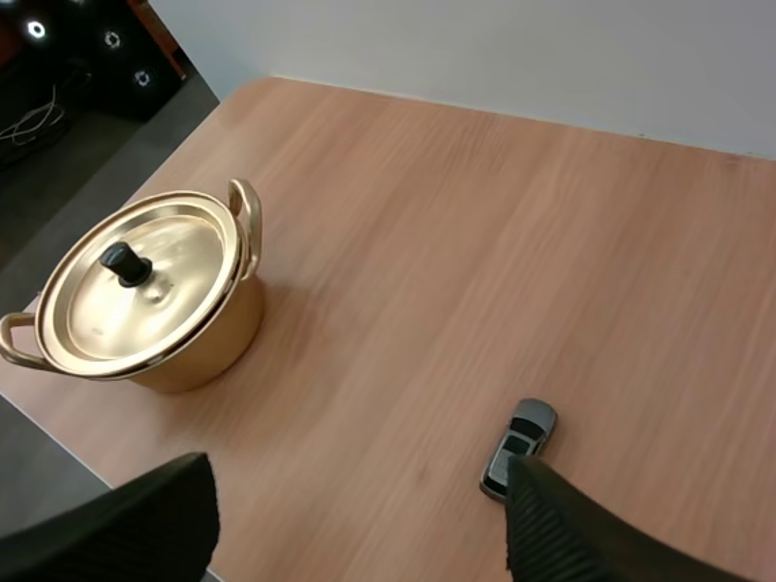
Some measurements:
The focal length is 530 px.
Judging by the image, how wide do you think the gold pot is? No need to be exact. Best guess: 17 cm.
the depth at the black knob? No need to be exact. Estimated at 38 cm.
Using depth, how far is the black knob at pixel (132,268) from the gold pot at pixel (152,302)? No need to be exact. Somewhere around 3 cm.
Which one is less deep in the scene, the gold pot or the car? The car, I think.
